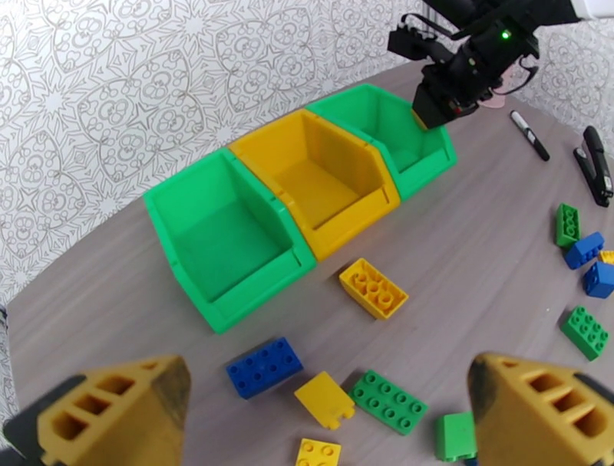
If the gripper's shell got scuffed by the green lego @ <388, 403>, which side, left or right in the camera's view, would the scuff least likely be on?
left
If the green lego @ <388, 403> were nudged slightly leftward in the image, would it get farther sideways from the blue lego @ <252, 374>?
no
